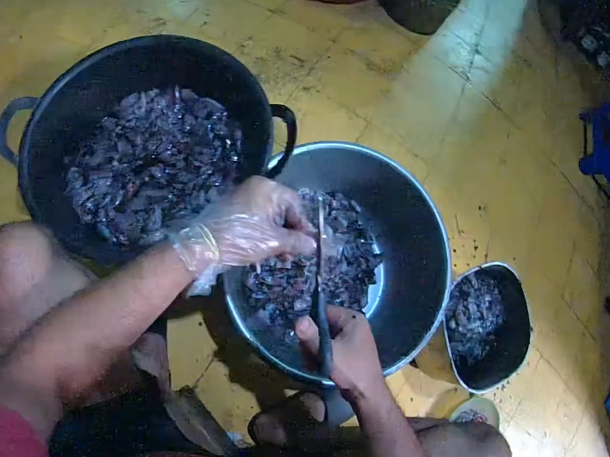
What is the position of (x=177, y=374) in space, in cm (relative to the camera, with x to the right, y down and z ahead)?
(-26.1, 31.0, 68.3)

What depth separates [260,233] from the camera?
1.077 ft

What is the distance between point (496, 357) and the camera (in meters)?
0.767

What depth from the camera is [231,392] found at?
0.684 m

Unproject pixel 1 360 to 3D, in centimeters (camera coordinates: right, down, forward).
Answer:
(-26.9, 11.7, 22.3)

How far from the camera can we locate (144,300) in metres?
0.289

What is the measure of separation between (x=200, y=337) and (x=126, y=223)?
1.010ft

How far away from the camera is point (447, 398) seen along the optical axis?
78.7 cm

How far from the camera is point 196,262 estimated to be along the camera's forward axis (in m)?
0.301

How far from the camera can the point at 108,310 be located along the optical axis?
268mm

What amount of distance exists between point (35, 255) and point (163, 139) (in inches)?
15.40

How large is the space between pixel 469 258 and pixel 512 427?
512 millimetres

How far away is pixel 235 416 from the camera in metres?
0.676

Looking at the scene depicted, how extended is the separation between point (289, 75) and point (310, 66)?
0.074 m

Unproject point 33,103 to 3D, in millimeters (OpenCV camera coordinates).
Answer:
(-441, -234, 459)

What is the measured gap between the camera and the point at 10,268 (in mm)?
273
